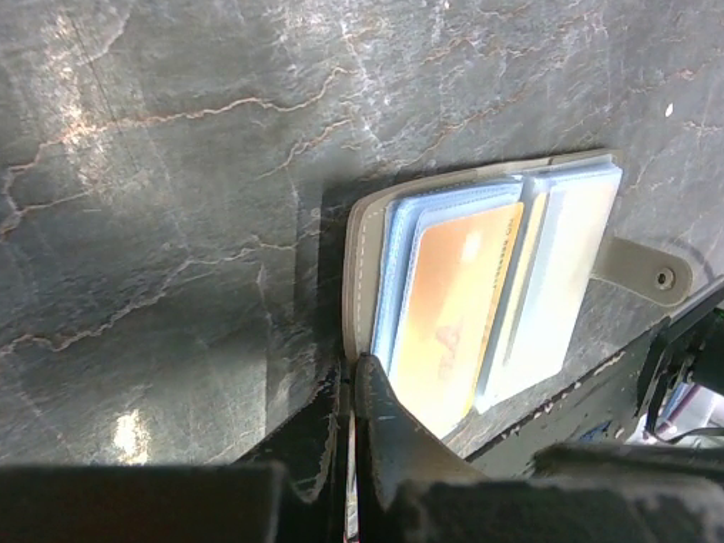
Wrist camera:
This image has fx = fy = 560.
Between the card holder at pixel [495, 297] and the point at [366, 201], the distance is 7 cm.
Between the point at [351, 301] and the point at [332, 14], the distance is 7 cm.
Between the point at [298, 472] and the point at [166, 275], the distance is 6 cm.
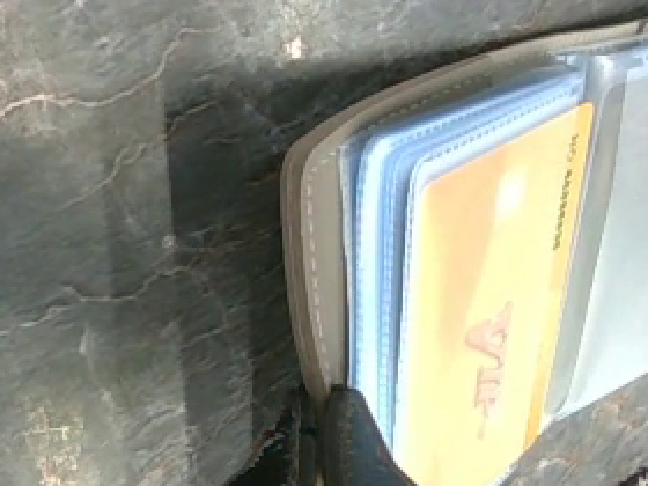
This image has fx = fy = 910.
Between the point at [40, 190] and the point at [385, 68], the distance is 6 cm.
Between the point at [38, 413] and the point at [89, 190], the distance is 4 cm.
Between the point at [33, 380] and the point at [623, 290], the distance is 14 cm.
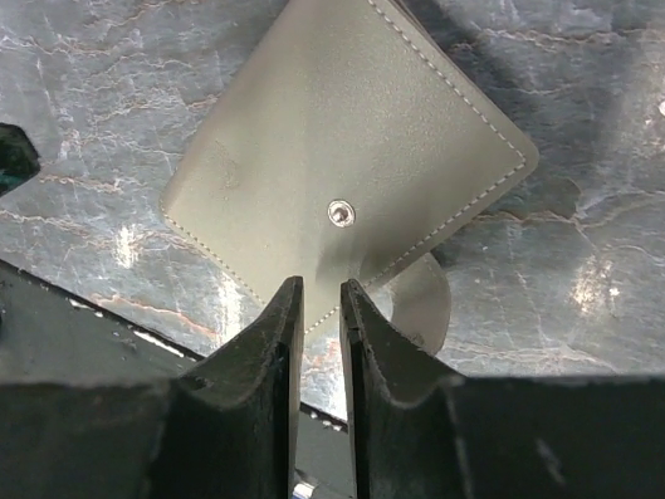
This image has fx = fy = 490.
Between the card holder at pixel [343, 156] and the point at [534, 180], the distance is 5 cm.
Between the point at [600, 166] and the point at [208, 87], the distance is 13 cm.
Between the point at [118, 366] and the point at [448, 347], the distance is 19 cm.
